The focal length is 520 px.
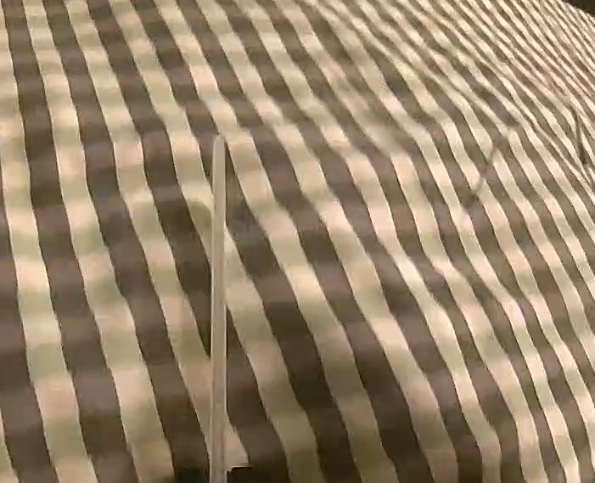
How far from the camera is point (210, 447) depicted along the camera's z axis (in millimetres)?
102

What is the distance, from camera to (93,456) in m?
0.094

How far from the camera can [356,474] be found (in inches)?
4.31

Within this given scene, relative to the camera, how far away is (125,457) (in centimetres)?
9.6

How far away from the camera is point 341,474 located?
10.9 cm

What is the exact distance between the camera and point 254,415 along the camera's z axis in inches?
4.29

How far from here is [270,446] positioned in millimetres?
107
